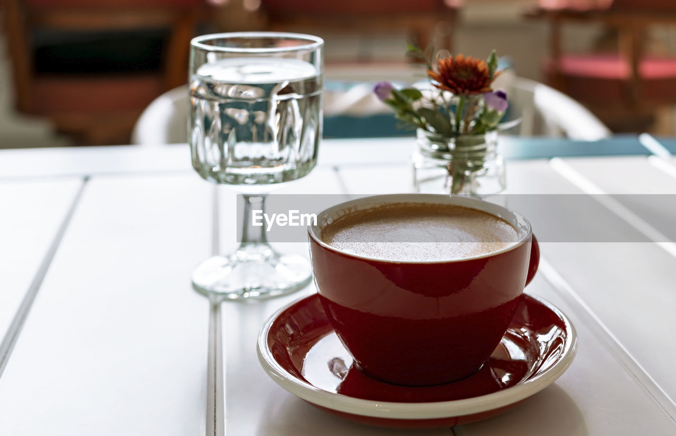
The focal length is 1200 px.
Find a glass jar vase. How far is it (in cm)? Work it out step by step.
Pixel: (458, 165)
Opposite edges: (413, 161), (504, 169)
Apparent size = √((504 − 413)² + (169 − 161)²) = 91 px
Physical size ≈ 5.9 cm
Distance from the camera = focal length × physical size ÷ apparent size = 1200 × 5.9 ÷ 91 = 77.8 cm
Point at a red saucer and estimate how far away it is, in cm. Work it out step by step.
Pixel: (393, 405)
Opposite edges: (266, 370), (569, 364)
Apparent size = √((569 − 266)² + (370 − 364)²) = 303 px
Physical size ≈ 15.0 cm
Distance from the camera = focal length × physical size ÷ apparent size = 1200 × 15.0 ÷ 303 = 59.4 cm
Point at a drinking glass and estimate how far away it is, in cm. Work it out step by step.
Pixel: (253, 143)
Opposite edges: (249, 297), (257, 34)
Apparent size = √((257 − 249)² + (297 − 34)²) = 263 px
Physical size ≈ 16.2 cm
Distance from the camera = focal length × physical size ÷ apparent size = 1200 × 16.2 ÷ 263 = 73.9 cm
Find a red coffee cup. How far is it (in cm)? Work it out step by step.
Pixel: (422, 299)
Opposite edges: (322, 303), (521, 293)
Apparent size = √((521 − 322)² + (303 − 293)²) = 199 px
Physical size ≈ 9.6 cm
Distance from the camera = focal length × physical size ÷ apparent size = 1200 × 9.6 ÷ 199 = 57.9 cm
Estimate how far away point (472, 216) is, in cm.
62.7
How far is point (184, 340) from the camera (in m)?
0.67
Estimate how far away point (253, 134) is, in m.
0.73
